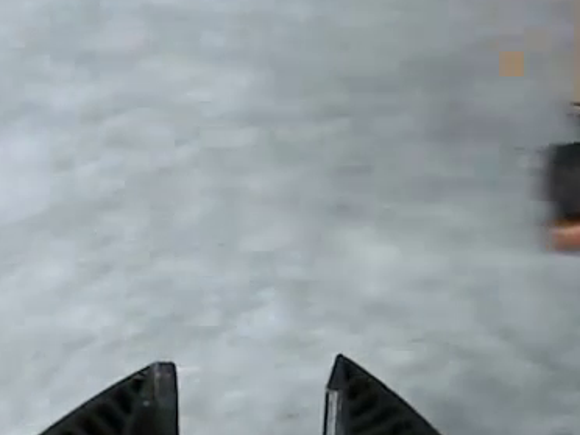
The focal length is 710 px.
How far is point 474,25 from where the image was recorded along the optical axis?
0.19 meters

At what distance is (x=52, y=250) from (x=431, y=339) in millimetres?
107

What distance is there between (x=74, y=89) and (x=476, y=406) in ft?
0.46

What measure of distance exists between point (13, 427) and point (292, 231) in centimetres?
9.7

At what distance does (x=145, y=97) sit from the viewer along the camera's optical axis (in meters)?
0.18

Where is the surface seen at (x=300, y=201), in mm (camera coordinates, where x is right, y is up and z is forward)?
(3, 4, 189)

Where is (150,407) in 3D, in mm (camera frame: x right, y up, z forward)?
(-23, -32, 115)

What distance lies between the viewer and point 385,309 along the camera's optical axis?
198 mm

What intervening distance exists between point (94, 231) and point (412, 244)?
0.09m

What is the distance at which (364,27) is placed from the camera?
0.18 metres

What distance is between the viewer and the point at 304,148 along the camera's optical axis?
187 millimetres

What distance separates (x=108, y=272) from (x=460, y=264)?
0.10 meters

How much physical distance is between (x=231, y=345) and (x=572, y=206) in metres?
0.10

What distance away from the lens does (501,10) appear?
0.19 meters

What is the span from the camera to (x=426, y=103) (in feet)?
0.62

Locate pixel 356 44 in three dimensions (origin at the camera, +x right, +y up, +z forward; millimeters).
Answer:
(16, 43, 184)

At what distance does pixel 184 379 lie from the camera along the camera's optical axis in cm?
19.4

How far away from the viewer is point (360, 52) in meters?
0.18
